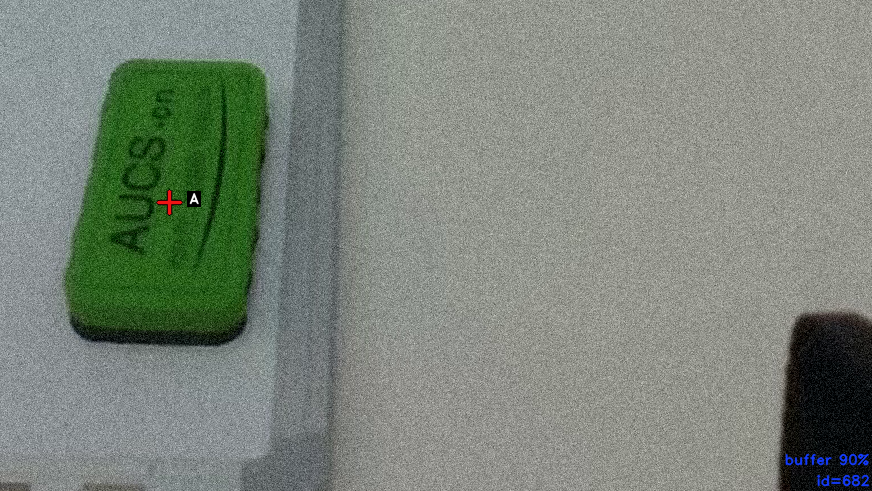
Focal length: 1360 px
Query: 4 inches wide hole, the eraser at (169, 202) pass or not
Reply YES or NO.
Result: YES.
